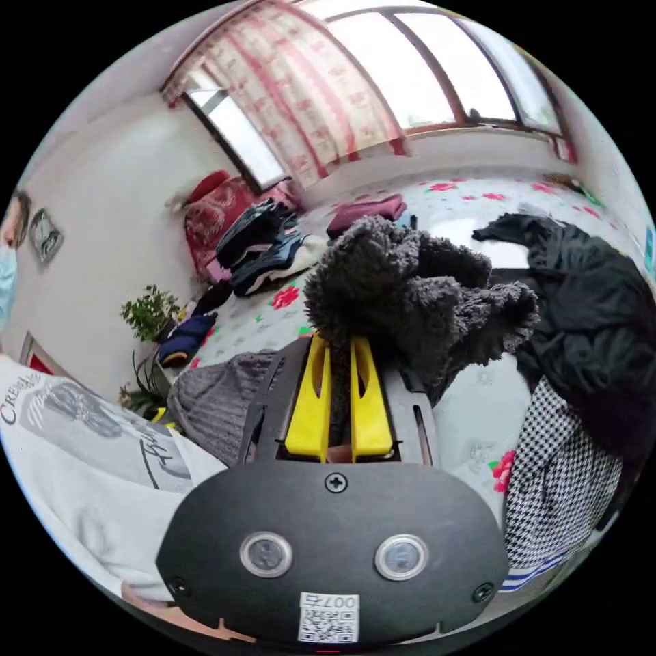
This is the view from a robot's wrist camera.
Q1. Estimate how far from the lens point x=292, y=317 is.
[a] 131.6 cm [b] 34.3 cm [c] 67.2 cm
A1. c

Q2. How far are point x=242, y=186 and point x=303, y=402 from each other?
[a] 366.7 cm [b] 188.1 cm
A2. b

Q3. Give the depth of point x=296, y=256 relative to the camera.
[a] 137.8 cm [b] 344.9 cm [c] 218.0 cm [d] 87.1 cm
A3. d

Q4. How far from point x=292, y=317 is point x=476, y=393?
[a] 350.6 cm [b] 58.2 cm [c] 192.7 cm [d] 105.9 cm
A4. b

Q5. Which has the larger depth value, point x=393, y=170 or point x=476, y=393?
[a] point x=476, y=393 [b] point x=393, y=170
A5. b

